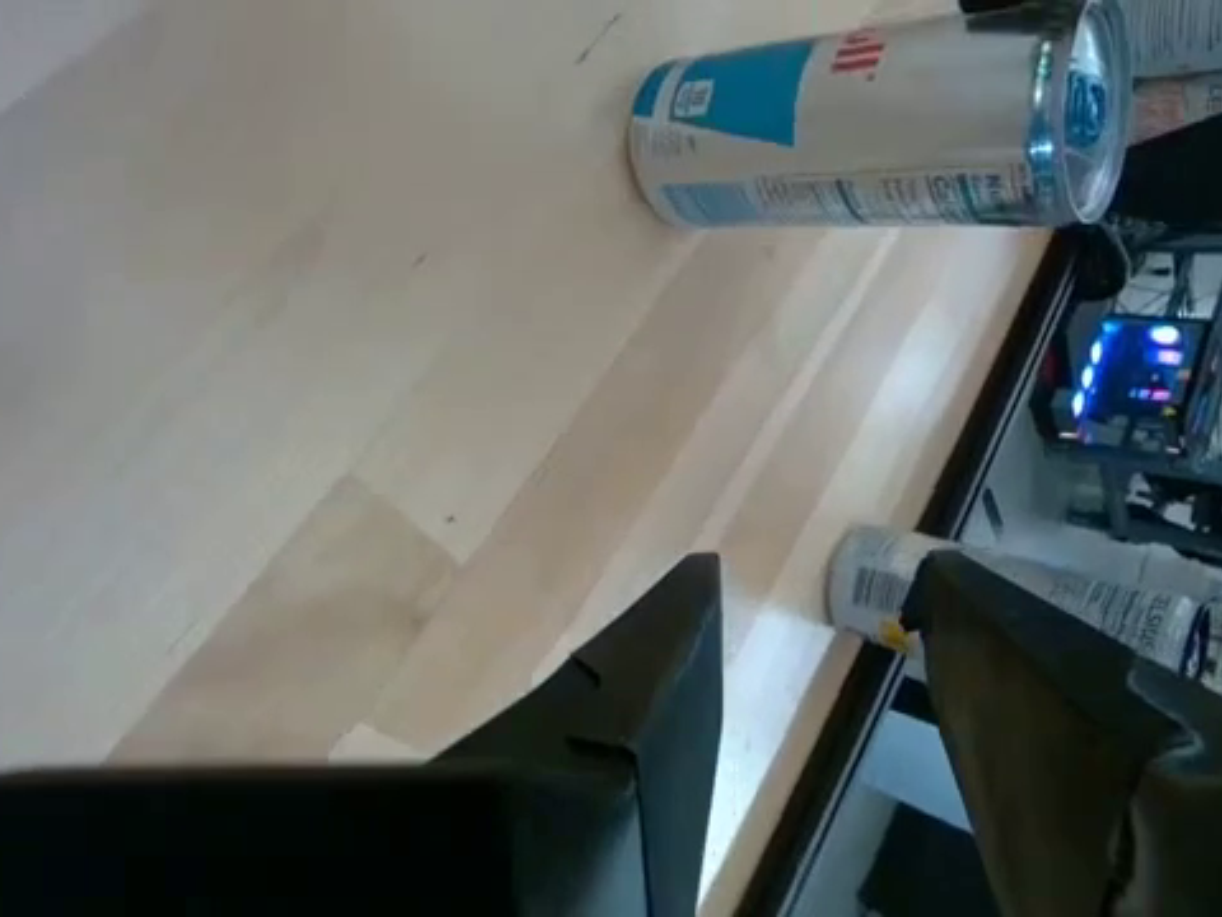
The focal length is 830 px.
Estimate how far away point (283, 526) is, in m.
0.196
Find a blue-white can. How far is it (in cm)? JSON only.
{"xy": [864, 128], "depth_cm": 20.8}
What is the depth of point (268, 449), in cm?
19.0
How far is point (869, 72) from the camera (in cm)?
20.6
